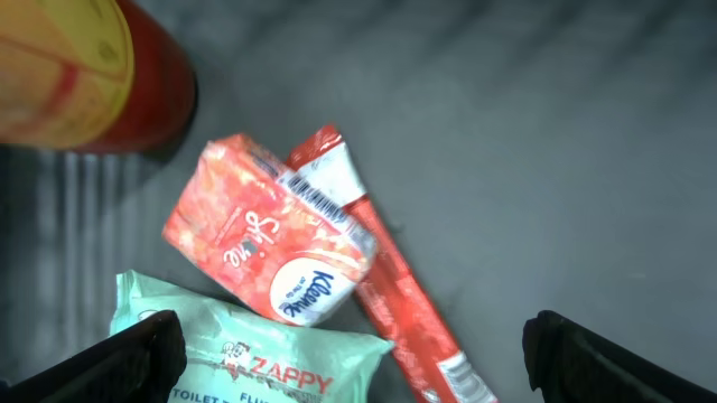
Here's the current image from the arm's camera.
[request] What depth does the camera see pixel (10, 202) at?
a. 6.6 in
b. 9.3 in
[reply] a
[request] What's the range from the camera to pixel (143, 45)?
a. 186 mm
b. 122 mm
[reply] b
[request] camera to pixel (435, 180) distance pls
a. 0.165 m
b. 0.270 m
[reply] a
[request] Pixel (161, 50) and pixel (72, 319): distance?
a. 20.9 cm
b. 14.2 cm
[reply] b
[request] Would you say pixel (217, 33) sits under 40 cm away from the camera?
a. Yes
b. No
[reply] a
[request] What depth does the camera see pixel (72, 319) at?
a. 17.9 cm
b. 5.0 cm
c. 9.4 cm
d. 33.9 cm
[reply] a
